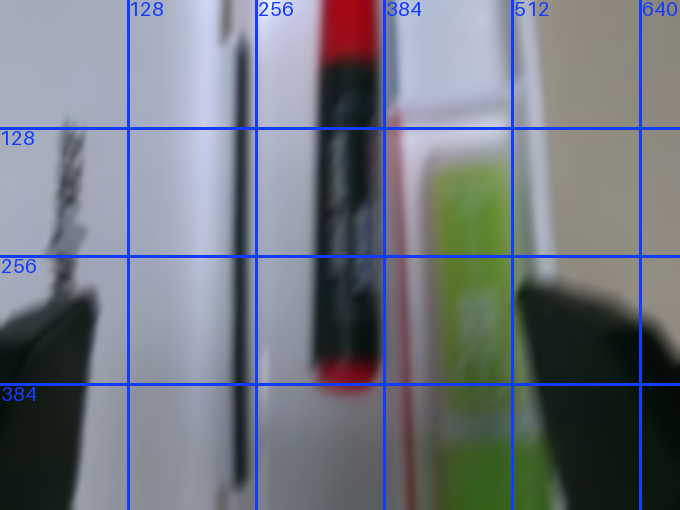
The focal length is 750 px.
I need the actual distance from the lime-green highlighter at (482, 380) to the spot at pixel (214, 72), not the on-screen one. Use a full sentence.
The segment joining the lime-green highlighter at (482, 380) and the spot at pixel (214, 72) has a length of 4.8 inches.
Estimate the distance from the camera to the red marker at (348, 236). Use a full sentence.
In camera coordinates, the red marker at (348, 236) has a depth of 8.0 inches.
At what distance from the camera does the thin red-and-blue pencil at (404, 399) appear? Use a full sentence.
Relative to the camera, the thin red-and-blue pencil at (404, 399) sits at a depth of 7.8 inches.
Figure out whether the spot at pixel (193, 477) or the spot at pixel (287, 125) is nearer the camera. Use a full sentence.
Of the two, the spot at pixel (287, 125) and the spot at pixel (193, 477), the one nearest the camera is the spot at pixel (193, 477).
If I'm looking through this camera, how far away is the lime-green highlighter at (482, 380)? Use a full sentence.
The camera sees the lime-green highlighter at (482, 380) at a depth of 7.4 inches.
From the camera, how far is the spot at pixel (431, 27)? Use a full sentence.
The depth of the spot at pixel (431, 27) is 8.9 inches.
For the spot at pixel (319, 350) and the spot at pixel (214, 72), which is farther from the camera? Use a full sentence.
Between the spot at pixel (319, 350) and the spot at pixel (214, 72), the greater distance from the camera belongs to the spot at pixel (214, 72).
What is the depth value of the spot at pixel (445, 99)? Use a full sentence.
The scene depth at the spot at pixel (445, 99) is 8.3 inches.
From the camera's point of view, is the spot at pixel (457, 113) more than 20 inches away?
No.
